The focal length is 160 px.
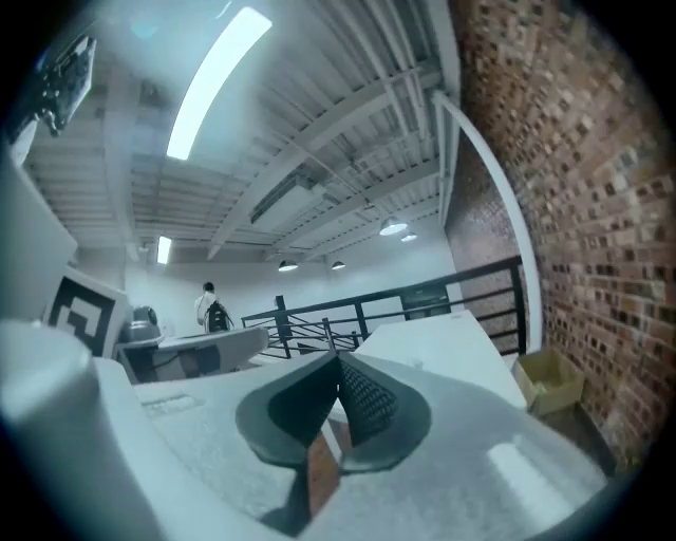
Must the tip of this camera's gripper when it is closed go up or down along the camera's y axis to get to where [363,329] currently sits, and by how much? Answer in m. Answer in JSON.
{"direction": "down", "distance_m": 0.529}

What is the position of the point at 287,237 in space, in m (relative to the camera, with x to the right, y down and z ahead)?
(-1.486, -0.981, 4.405)

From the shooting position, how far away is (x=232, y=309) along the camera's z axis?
4020mm

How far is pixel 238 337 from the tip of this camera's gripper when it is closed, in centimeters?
7.9

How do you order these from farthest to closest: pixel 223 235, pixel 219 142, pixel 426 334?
pixel 223 235 → pixel 219 142 → pixel 426 334

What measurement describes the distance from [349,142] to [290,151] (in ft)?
2.744

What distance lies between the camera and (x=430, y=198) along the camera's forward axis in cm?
411.7

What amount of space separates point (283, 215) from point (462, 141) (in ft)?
9.453

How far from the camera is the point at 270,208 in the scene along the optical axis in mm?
2488

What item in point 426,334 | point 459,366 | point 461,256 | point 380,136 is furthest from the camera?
point 461,256

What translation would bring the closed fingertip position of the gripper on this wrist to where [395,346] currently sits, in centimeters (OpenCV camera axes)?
(27.2, 30.2, 59.5)

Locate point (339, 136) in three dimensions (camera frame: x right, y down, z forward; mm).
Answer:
(-4, -1775, 1747)

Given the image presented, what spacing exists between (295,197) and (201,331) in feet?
13.080

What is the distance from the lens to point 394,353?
0.628 meters

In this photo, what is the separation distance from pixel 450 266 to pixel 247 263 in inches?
281.11

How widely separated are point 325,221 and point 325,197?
0.703 m

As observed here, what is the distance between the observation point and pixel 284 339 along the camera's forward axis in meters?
2.319

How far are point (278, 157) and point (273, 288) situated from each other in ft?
14.220

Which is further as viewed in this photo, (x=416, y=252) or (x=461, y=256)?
(x=416, y=252)

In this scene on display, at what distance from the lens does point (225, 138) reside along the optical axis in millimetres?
1264

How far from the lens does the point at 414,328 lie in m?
0.862

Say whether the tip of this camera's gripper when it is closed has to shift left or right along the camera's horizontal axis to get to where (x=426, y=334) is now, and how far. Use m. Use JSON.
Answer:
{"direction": "right", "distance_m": 0.437}

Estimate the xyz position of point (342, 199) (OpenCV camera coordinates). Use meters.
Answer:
(0.063, -1.605, 3.374)

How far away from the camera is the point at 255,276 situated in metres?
4.804

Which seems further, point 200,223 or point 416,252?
point 416,252

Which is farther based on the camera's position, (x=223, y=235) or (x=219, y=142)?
(x=223, y=235)

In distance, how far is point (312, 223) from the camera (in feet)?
12.812
